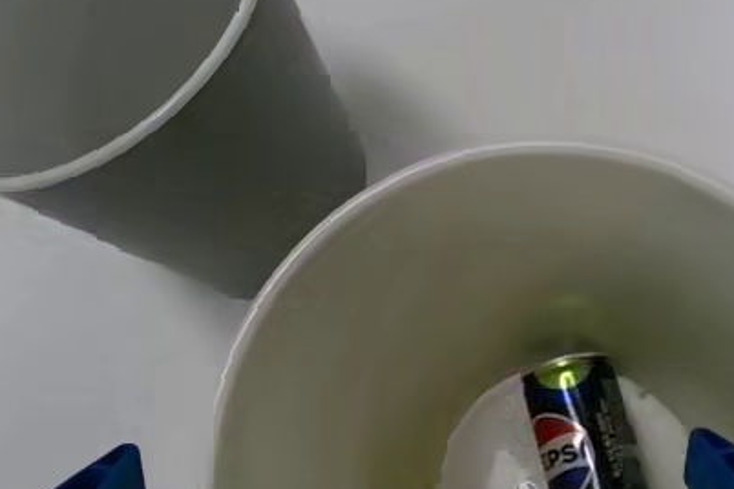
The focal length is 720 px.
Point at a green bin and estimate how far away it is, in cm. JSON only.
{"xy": [347, 433], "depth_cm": 31.7}
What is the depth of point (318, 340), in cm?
27.9
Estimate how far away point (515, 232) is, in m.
0.29
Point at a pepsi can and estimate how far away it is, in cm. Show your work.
Pixel: (590, 460)
Opposite edges: (545, 471), (636, 444)
Size in the image = √((636 - 545)² + (471 - 444)²) = 95 px
Real size ≈ 5.0 cm
Depth = focal length × real size / size in the image = 720 × 5.0 / 95 = 37.9 cm
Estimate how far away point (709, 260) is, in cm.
25.0
